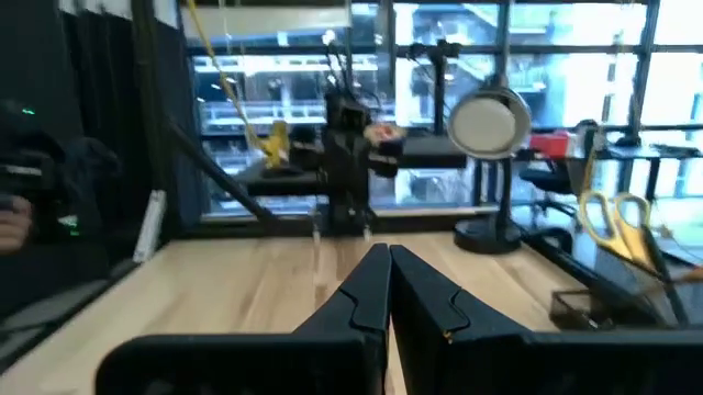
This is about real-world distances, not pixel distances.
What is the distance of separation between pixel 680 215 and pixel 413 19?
318.7 cm

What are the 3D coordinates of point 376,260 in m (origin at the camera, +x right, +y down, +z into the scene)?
(0.005, 0.016, 0.092)

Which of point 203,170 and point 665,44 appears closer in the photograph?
point 203,170

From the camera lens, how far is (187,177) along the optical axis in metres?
0.77

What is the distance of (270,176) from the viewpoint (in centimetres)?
105.3

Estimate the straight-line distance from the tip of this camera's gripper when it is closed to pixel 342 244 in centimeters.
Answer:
61.8

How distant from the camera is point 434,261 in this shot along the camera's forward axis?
2.072ft

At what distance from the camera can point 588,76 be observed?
11.544 feet

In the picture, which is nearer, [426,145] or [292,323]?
[292,323]

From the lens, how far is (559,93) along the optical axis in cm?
357.6

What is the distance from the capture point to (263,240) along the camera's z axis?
29.24 inches

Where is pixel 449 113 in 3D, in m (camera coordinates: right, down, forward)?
(0.149, -0.140, 0.577)

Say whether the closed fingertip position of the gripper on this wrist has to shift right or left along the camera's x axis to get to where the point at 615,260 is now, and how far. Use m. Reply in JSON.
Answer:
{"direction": "right", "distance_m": 0.292}

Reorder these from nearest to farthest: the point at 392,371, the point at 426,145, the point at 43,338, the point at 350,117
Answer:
the point at 392,371 → the point at 43,338 → the point at 350,117 → the point at 426,145

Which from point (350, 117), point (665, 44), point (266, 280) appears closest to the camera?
point (266, 280)

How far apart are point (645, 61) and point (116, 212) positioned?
4457 mm

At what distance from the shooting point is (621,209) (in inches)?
16.95

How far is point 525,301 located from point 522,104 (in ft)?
0.96

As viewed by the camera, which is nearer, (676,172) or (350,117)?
(350,117)

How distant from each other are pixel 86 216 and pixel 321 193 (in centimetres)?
49.8

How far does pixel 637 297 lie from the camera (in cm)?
39.2

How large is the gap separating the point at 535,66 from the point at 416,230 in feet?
11.24

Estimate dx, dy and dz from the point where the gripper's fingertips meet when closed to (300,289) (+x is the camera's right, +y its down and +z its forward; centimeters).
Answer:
(-9.7, 11.6, 42.8)

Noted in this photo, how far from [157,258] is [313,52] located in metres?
2.72

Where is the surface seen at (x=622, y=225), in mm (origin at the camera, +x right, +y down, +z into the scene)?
(313, 30, 419)

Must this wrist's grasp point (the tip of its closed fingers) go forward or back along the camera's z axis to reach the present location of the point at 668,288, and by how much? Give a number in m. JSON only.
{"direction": "forward", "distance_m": 0.248}

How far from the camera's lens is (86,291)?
529 millimetres
